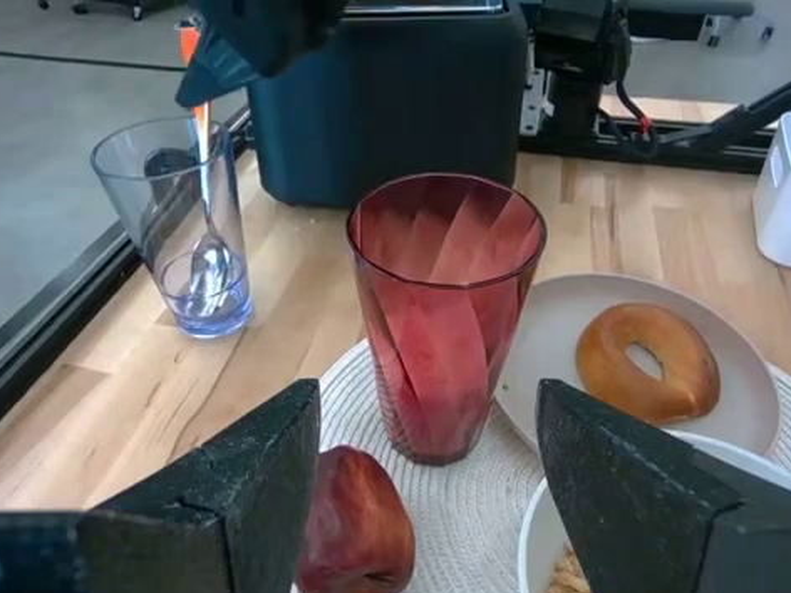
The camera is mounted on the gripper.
If a person carried the bowl near [540, 545] to the small plate near [570, 299], would they be moving it farther from the camera or closer to the camera? farther
The small plate near [570, 299] is the destination. Which way should the cup be pushed: left or right? right
The bowl near [540, 545] must be brought in line with the gripper. Does it move left or right in the image? left
Relative to the photo, should the small plate near [570, 299] be pushed down or up so it arrives at the bowl near [540, 545]? down
On screen, must the bowl near [540, 545] move down or up to reach the cup? up
